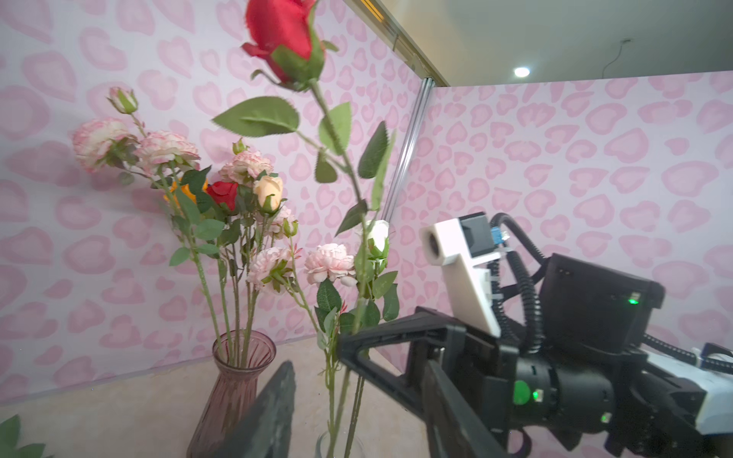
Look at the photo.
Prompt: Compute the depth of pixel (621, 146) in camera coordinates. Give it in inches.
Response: 23.6 in

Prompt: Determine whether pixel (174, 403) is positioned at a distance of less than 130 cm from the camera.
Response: yes

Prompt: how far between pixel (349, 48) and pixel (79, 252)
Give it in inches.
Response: 29.9 in

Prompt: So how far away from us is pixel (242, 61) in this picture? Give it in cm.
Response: 57.0 cm

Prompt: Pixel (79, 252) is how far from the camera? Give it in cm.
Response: 47.0 cm

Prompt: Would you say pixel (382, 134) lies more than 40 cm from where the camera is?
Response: no

